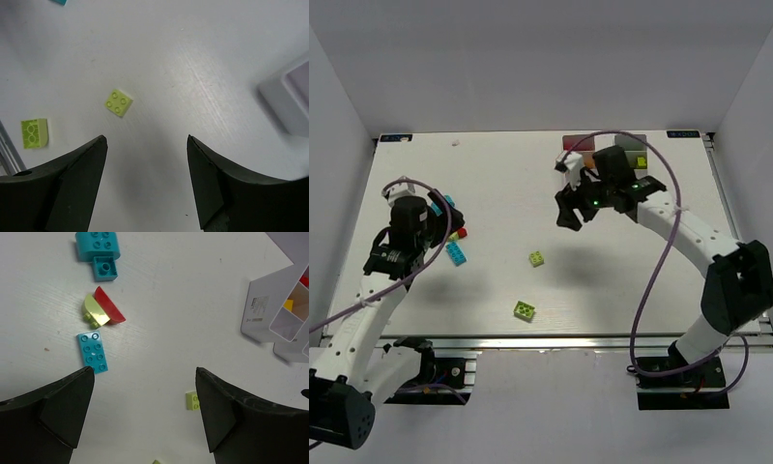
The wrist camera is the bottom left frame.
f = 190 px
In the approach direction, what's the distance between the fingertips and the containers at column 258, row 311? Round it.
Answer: about 26 centimetres
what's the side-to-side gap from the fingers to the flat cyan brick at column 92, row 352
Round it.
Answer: 8 centimetres left
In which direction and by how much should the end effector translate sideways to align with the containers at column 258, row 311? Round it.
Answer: 25 centimetres right
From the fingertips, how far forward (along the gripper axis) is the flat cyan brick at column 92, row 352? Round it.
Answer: about 10 centimetres
